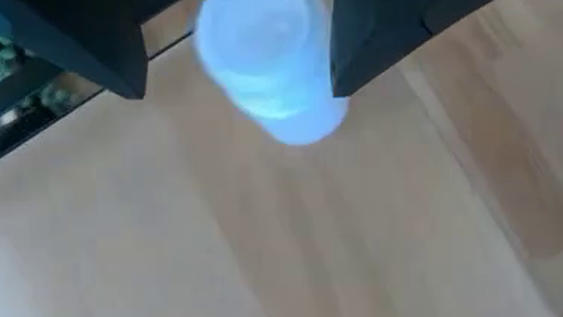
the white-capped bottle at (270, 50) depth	4.4 inches.
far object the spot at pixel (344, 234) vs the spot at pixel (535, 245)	The spot at pixel (535, 245).
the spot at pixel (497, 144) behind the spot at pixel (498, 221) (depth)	5.7 inches.
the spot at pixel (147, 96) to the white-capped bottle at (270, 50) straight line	3.4 inches.
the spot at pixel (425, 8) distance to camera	2.6 inches.
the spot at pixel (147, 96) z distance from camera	7.2 inches.
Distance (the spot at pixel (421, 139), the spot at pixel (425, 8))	3.9 inches.
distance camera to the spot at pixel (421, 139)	6.2 inches.
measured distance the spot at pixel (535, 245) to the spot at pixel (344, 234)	7.0 inches.
